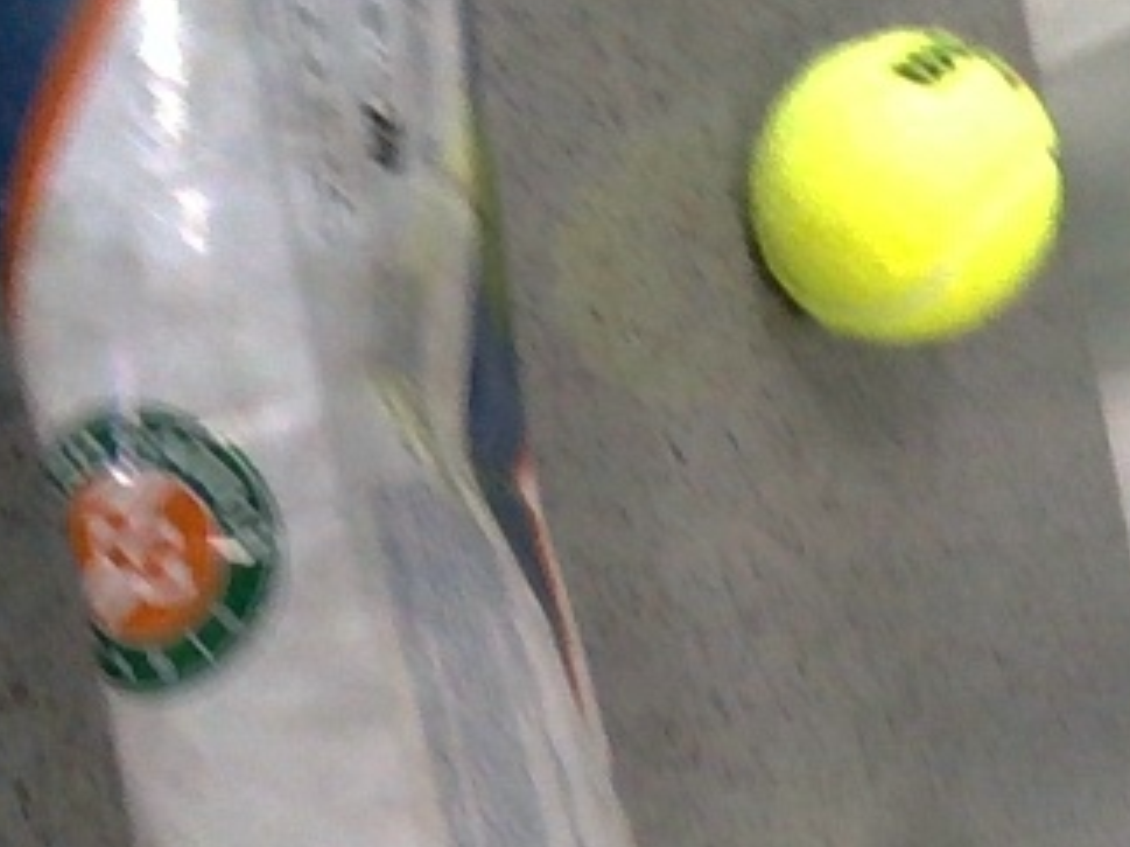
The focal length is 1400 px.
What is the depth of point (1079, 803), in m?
0.421
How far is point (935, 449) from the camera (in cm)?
38.0
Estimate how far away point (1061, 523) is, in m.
0.435
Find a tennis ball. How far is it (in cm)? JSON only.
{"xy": [907, 155], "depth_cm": 28.4}
